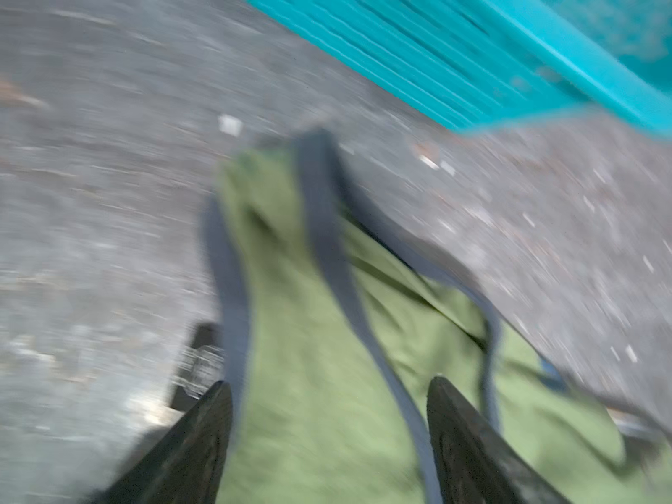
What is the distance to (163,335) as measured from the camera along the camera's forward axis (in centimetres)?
15.4

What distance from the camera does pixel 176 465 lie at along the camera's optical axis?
6.1cm

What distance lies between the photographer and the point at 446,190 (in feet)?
0.638

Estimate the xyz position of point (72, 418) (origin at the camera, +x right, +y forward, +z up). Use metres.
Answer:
(-0.136, 0.144, -0.080)

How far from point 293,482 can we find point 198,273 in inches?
4.90

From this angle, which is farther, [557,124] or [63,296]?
[557,124]

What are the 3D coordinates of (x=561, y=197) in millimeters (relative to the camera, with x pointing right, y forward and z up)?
(171, 216, 39)

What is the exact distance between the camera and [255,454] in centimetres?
16.1

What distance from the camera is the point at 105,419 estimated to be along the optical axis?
5.80 inches

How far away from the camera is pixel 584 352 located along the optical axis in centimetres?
21.5

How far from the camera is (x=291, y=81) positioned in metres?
0.174

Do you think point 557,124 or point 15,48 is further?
point 557,124

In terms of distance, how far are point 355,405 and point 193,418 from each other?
121 millimetres

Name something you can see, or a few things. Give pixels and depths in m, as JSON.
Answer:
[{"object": "straps", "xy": [321, 227], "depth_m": 0.173}]

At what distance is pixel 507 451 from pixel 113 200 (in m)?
0.193

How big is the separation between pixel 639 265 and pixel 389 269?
0.706 ft

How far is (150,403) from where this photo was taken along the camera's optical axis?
0.152 m
